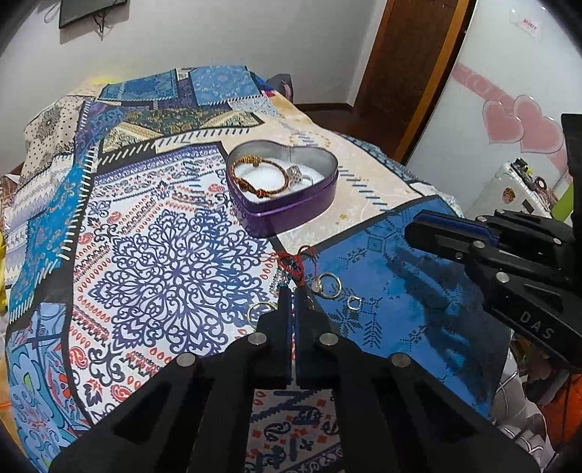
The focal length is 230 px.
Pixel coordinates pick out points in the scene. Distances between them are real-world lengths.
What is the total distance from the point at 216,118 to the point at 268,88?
42.8 centimetres

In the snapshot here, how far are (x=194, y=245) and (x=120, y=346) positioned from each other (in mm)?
94

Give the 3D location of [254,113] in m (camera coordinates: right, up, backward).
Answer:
(-0.060, 0.200, -0.335)

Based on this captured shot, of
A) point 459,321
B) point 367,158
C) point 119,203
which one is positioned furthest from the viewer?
point 367,158

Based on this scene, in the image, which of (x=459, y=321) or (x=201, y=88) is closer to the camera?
(x=459, y=321)

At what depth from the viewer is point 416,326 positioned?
131mm

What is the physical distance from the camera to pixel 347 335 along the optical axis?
129mm

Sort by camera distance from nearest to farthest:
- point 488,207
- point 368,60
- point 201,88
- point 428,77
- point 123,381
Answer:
point 123,381
point 201,88
point 488,207
point 428,77
point 368,60

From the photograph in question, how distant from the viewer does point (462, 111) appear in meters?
0.724

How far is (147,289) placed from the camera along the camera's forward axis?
13.6 cm

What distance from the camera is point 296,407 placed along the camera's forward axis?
0.099m

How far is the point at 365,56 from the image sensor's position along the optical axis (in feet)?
4.921

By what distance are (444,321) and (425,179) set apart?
1165mm

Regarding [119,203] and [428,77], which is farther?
[428,77]

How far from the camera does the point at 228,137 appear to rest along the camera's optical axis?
0.897ft

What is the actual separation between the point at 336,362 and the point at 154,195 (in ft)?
0.701

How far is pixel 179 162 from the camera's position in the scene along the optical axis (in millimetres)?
229

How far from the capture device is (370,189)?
215mm

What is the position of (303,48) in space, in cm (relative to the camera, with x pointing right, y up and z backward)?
(8.7, 136.4, -126.1)

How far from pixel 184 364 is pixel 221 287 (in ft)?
0.282

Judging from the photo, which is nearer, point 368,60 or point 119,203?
point 119,203

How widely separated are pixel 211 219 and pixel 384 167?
0.203m

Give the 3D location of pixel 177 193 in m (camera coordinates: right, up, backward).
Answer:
(-0.111, 0.041, -0.204)
